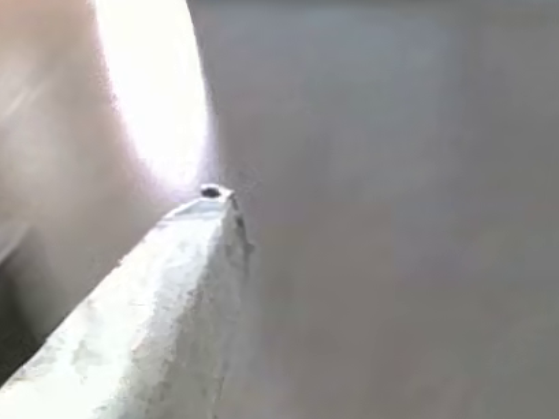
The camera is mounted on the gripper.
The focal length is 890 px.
<question>Which is the closer of the two, the spot at (300, 169) or the spot at (429, 268)?
A: the spot at (429, 268)
B: the spot at (300, 169)</question>
<answer>A: the spot at (429, 268)</answer>
<question>Guess how far the spot at (325, 161) is from the lens.
A: 2.82 m
B: 5.45 m
C: 1.46 m
D: 0.76 m</question>
<answer>C: 1.46 m</answer>
<question>Can you tell how far the spot at (489, 68) is from the camera?
A: 1.67 m
B: 0.87 m</question>
<answer>A: 1.67 m</answer>
<question>From where this photo was taken, how far away is the spot at (345, 67)?
A: 3.77 m
B: 1.73 m</question>
<answer>B: 1.73 m</answer>
